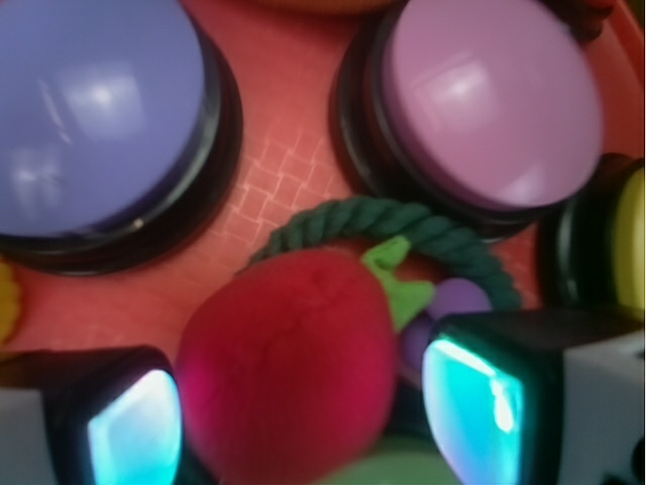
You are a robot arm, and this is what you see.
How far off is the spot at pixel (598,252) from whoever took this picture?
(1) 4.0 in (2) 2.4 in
1
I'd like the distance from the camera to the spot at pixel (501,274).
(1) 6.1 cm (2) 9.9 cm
2
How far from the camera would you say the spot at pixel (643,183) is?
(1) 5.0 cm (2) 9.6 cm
2
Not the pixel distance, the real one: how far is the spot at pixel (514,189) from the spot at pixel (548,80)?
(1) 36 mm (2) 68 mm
1
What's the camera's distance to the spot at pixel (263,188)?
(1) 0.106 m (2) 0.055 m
1
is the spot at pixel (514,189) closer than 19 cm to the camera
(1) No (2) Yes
2
